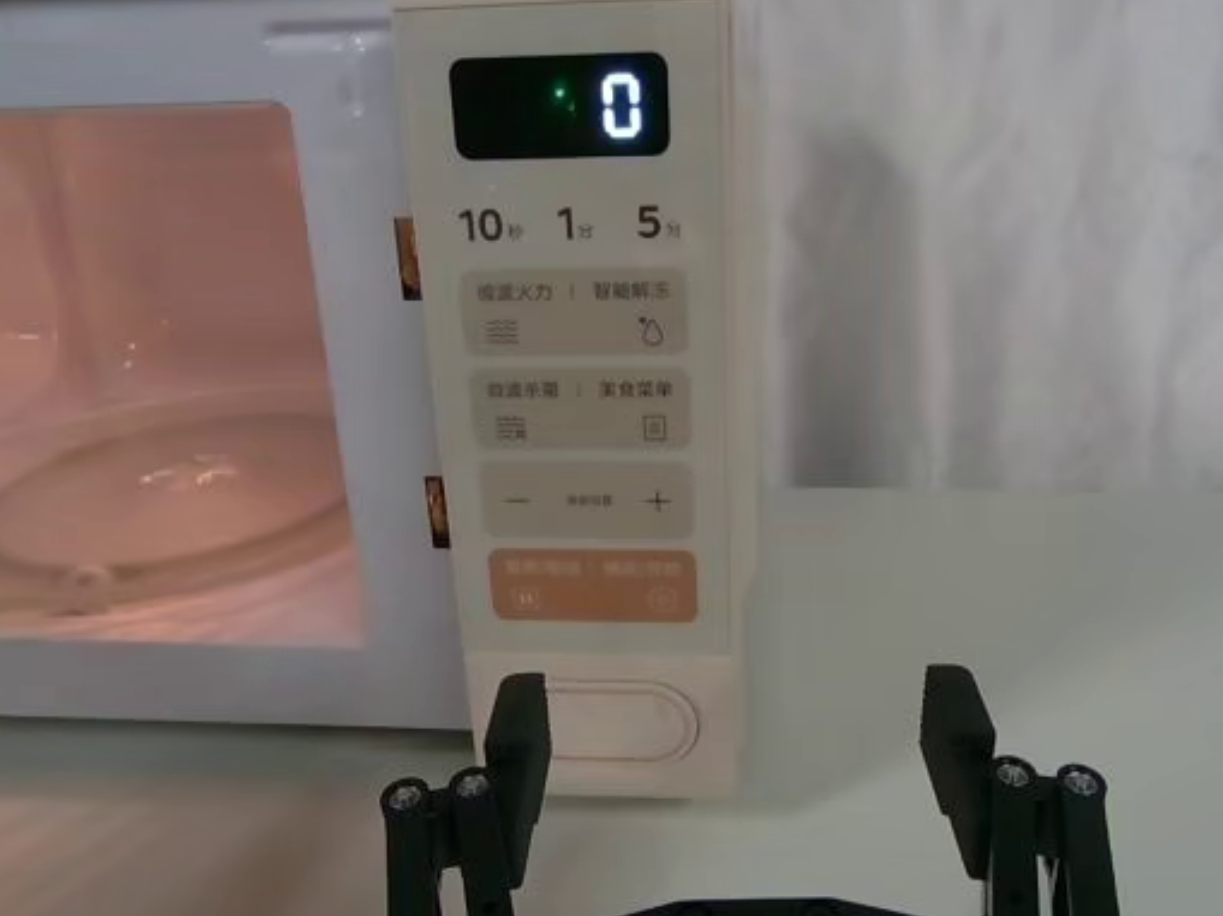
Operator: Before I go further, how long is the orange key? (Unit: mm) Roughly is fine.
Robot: Approx. 59 mm
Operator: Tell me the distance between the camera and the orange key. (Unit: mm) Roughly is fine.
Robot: Approx. 269 mm
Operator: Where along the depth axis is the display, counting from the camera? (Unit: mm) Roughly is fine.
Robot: Approx. 229 mm
